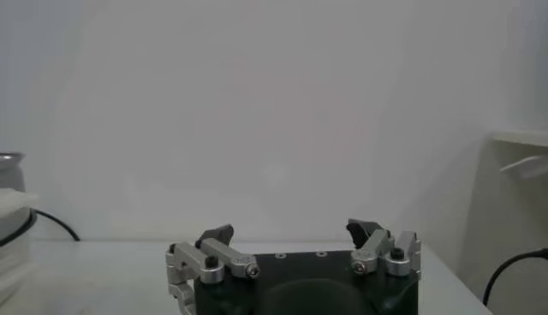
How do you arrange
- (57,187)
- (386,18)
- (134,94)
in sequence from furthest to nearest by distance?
(57,187) > (134,94) > (386,18)

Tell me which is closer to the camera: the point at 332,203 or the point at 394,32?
the point at 394,32

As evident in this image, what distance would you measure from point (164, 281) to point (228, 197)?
0.19 m

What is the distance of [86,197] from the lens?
59.7cm

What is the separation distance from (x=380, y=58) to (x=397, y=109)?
0.313 feet

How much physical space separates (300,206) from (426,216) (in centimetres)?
25.1

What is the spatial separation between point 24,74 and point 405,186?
774 mm

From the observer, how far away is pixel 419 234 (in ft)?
1.85

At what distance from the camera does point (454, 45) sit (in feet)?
1.59

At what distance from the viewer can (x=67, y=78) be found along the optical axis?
1.774ft

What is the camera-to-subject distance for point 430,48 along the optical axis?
488 mm

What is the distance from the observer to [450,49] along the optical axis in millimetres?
487

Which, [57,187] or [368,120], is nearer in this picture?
[368,120]

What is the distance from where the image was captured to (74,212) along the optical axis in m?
0.61

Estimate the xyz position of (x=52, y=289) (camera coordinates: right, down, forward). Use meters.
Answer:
(-0.352, 0.199, 0.438)

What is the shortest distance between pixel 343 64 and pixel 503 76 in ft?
0.92

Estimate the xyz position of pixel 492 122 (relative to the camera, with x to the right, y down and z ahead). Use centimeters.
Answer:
(39.4, -7.3, 50.9)

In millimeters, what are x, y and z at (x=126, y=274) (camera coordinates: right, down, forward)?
(-256, 190, 476)

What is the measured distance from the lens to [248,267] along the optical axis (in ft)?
0.46

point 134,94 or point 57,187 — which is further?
point 57,187

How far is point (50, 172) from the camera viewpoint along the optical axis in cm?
59.0

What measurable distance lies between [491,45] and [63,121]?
0.81m

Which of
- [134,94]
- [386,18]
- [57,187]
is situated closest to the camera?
[386,18]
